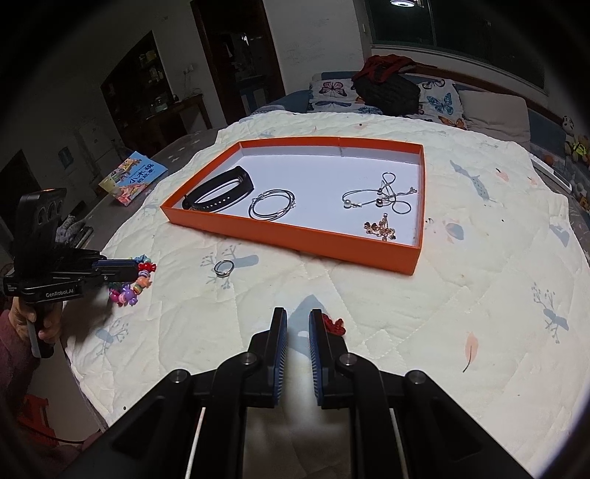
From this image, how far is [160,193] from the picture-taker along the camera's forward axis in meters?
0.342

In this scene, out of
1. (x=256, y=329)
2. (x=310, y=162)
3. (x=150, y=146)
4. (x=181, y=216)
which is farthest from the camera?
(x=150, y=146)

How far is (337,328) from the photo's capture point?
0.128 meters

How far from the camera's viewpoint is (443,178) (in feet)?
0.696

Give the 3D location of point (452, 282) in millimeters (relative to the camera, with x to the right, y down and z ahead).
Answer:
(109, 20, 130)

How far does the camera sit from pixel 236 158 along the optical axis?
0.340m

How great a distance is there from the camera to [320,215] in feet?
0.668

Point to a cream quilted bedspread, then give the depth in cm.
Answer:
(460, 294), 12.2 cm

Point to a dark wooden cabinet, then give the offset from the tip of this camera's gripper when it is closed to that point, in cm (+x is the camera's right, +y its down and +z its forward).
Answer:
[147, 88], offset (-219.2, -248.7, 198.2)

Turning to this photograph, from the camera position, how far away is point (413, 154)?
0.745ft

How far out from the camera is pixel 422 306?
0.412ft

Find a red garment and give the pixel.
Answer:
(383,65)

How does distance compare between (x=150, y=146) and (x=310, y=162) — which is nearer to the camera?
(x=310, y=162)

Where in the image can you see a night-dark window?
[460, 26]

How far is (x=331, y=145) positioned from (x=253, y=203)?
13.3 cm

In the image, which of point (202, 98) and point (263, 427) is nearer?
point (263, 427)

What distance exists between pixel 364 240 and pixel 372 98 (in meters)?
1.591

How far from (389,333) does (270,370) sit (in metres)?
0.077

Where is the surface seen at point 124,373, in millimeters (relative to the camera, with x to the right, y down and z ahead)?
(-138, 96, 124)

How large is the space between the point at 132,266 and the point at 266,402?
20.4 centimetres

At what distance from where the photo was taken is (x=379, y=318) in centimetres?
12.8
